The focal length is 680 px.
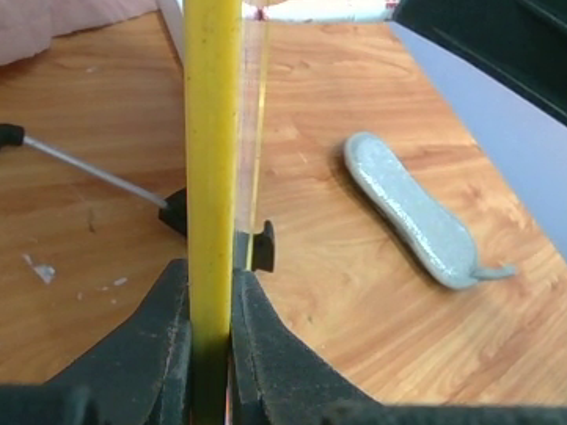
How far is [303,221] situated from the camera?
476 millimetres

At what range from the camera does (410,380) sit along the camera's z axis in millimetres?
454

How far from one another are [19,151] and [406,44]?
0.68m

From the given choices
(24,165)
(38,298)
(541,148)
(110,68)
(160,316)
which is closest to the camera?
(160,316)

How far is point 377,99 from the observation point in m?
0.70

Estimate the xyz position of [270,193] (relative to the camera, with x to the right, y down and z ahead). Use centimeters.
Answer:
(-1.0, -1.3, 46.8)

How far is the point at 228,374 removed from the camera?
10.5 centimetres

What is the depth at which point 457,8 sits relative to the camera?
0.21 metres

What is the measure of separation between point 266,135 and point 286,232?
0.09 meters

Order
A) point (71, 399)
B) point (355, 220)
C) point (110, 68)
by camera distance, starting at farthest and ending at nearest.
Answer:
point (355, 220) > point (110, 68) > point (71, 399)

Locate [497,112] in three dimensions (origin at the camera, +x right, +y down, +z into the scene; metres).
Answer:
(0.263, -0.126, 0.872)

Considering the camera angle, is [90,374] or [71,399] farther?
[90,374]

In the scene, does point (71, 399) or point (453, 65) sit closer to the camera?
point (71, 399)

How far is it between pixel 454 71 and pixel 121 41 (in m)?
0.56

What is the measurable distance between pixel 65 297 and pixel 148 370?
0.24 meters

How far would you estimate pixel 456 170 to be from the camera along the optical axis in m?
0.72

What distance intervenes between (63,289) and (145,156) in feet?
0.39

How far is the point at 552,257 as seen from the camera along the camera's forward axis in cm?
76.3

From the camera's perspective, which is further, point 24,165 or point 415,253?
point 415,253

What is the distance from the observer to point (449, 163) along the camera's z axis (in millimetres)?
718

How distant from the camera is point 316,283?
447mm

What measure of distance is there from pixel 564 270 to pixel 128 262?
565 mm

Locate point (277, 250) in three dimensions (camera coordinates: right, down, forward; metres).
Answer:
(-0.005, 0.024, 0.438)
